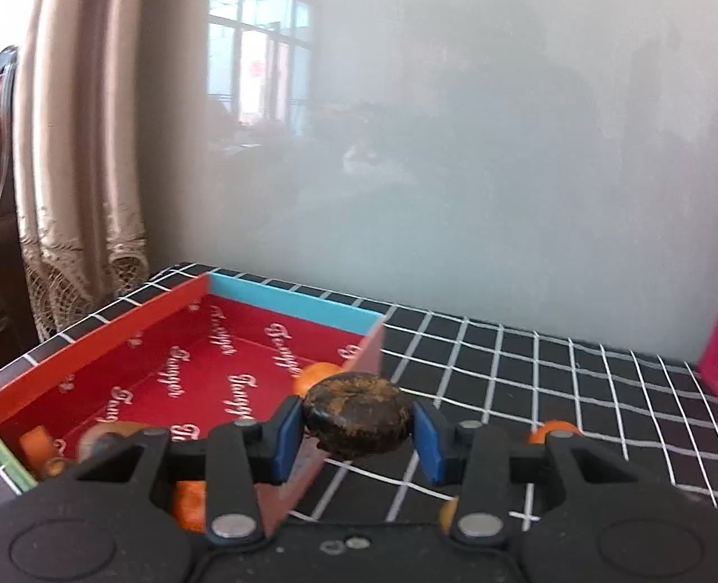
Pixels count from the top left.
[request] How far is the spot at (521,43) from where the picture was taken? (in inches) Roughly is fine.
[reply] That's 14 inches.
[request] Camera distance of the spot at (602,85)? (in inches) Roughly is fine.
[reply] Looks like 14 inches.
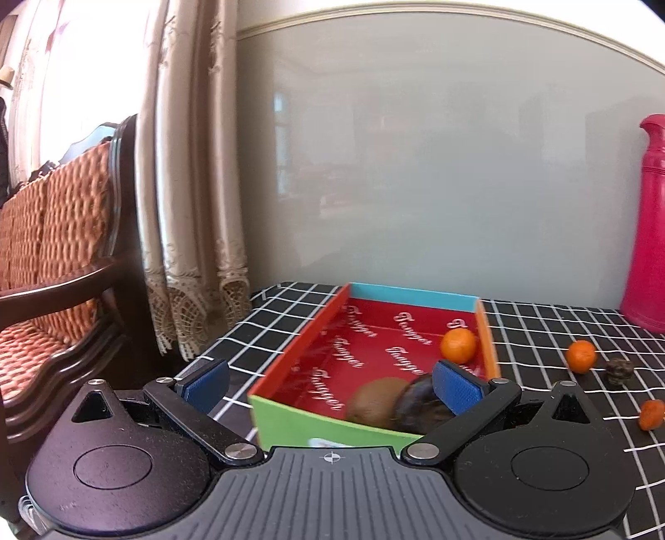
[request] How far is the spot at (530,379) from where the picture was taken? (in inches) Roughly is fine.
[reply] That's 11 inches.
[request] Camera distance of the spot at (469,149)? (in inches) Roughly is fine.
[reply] Looks like 18 inches.
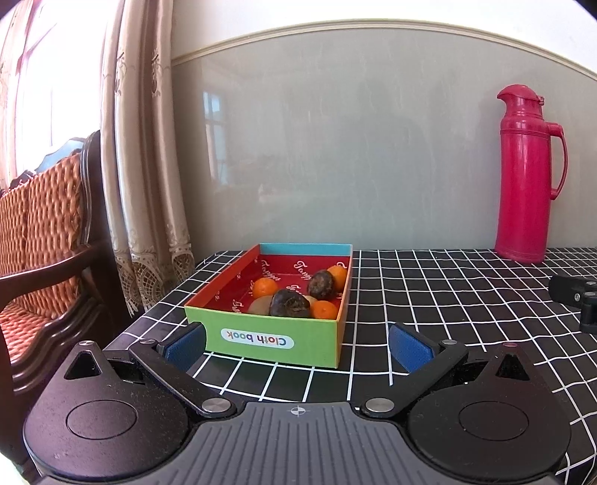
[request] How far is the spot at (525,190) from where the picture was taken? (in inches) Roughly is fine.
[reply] That's 17 inches.
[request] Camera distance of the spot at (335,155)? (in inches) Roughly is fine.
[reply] Looks like 24 inches.
